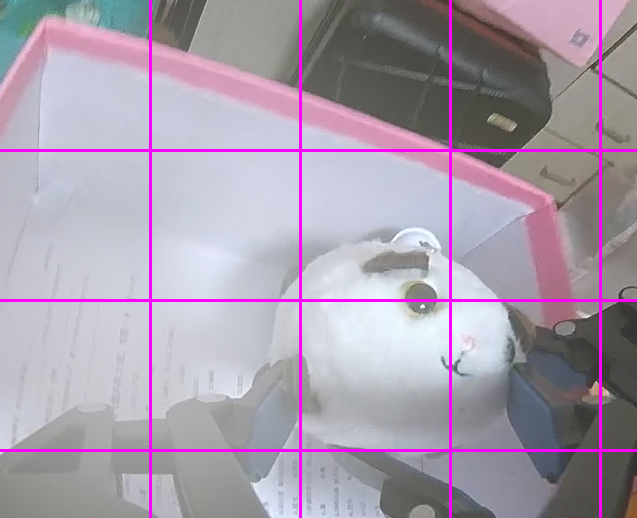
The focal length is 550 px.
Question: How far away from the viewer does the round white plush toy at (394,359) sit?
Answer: Around 131 millimeters.

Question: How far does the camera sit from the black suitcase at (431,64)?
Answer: That's 682 millimeters.

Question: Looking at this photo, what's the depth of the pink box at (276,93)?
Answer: About 171 millimeters from the camera.

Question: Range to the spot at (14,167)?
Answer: About 155 millimeters from the camera.

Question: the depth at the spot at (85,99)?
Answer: The camera is 172 millimeters from the spot at (85,99).

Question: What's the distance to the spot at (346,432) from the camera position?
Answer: Close to 136 millimeters.

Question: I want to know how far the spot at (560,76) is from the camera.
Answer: The camera is 924 millimeters from the spot at (560,76).

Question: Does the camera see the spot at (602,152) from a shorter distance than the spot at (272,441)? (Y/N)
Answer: N.

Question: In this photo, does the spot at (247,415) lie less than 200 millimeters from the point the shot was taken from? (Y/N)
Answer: Y.

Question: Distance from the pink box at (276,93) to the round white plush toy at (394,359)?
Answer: Looks like 93 millimeters.

